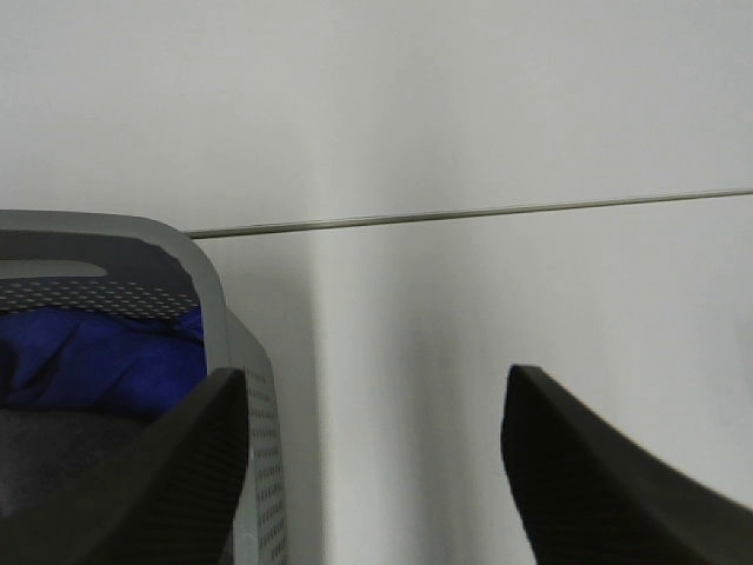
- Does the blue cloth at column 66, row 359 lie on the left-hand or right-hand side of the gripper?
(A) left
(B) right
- A
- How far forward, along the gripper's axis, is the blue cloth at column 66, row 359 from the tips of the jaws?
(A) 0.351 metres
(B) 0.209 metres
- B
